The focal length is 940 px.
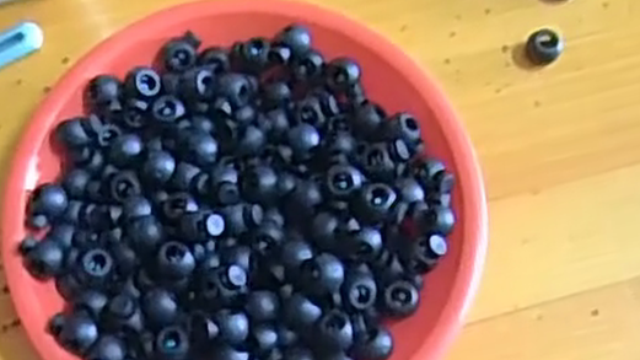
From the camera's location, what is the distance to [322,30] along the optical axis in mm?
419

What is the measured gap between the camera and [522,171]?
431 millimetres

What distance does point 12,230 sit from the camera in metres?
0.386

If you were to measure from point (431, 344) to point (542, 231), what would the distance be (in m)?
0.081

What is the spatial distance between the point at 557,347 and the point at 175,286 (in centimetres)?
16.2

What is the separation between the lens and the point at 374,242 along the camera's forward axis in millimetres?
385

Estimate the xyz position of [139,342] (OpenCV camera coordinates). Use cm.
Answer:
(-7.2, 6.5, 37.2)

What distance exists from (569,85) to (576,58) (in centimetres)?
1.4

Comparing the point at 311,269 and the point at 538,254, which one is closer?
the point at 311,269

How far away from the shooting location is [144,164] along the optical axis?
0.395 m

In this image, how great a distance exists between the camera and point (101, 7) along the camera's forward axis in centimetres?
45.8

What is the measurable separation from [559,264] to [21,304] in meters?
0.228

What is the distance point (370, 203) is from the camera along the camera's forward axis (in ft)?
1.272

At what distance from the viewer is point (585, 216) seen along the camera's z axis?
42.4cm

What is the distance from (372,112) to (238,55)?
66mm

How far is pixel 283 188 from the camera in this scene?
405mm

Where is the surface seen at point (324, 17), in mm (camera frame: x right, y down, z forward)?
(2, -71, 418)

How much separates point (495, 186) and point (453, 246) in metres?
0.049

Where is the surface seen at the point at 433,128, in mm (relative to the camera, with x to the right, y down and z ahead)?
(48, -22, 409)
